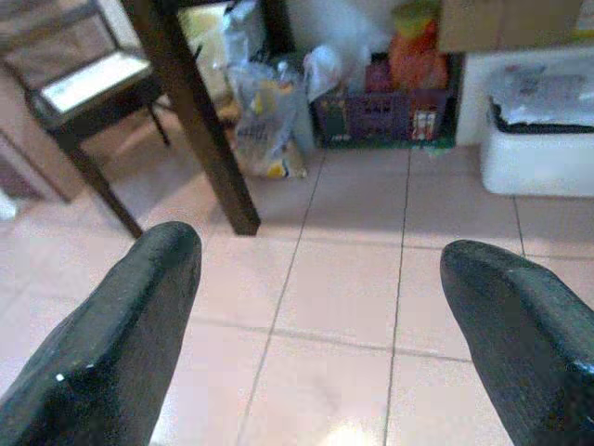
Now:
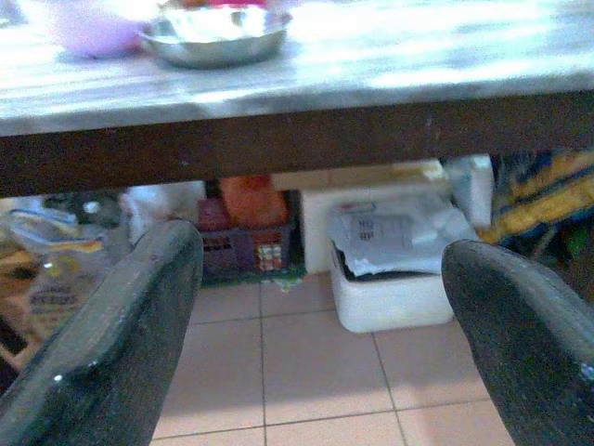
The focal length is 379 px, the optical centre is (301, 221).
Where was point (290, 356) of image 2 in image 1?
[432, 204]
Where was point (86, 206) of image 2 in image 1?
[279, 66]
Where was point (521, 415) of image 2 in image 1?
on the gripper
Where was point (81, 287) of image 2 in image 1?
[272, 125]
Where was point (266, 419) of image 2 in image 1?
[405, 244]
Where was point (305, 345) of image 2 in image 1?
[447, 198]
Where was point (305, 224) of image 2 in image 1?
[464, 89]
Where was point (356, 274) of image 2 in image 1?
[510, 122]
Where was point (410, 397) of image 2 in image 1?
[541, 247]
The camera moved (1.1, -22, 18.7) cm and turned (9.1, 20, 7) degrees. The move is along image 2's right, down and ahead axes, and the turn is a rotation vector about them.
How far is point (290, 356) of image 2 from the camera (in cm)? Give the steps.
Same point in image 1: (432, 204)
Lens distortion: small
Corrected for the turn = (432, 204) rotated by (-9.1, -20, -7) degrees = (296, 257)
Shift in y = 257 - 356 = -99 px
Pixels from centre = 257 - 221 = 36 px
Depth = (focal length * move down - pixels from centre * move ahead) / shift = (379 * (-22) - 36 * 18.7) / (-99) = (-8338 - 673.2) / (-99) = -9011.2 / (-99) = 91.0 cm
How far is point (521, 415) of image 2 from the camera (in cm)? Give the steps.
Same point in image 1: it moves with the camera, so can't triangulate
Estimated depth ~ 7.0 cm
